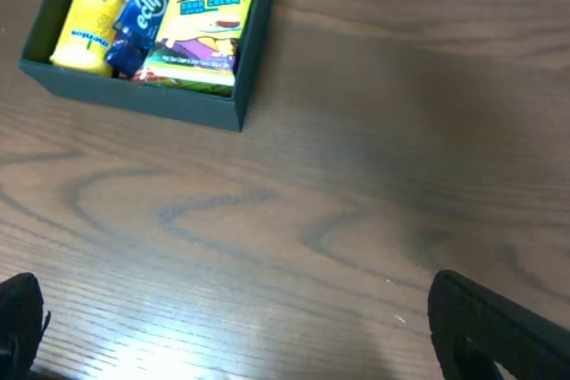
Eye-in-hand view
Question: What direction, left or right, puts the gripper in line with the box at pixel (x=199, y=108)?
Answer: From the hand's current position, the box is to the left.

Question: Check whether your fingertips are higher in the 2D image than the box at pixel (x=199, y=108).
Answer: No.

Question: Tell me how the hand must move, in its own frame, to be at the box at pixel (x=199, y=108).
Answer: In the end effector's own frame, reaching the box at pixel (x=199, y=108) takes a move of 1.1 inches left, 1.4 inches down and 10.5 inches forward.

